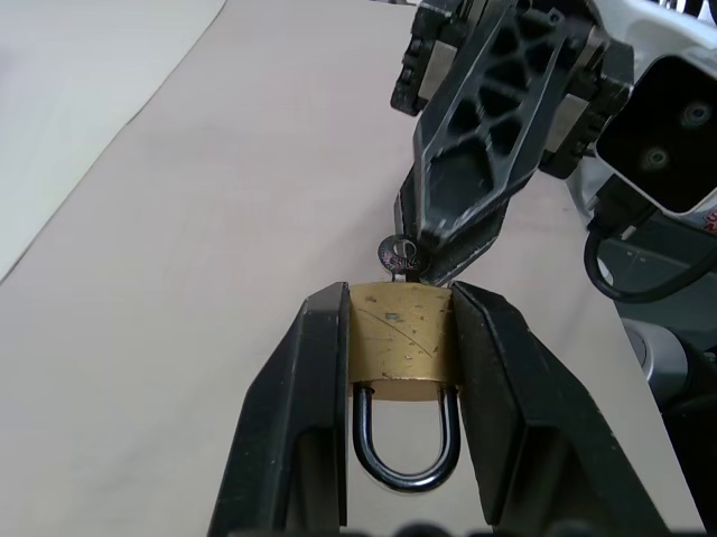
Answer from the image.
In this image, the depth of the brass padlock at 402,346 is roughly 92 millimeters.
The distance of the key at 400,255 from the brass padlock at 402,346 is about 19 millimeters.
From the camera's viewpoint, the closer of the key at 400,255 and the surface at 660,365 is the key at 400,255.
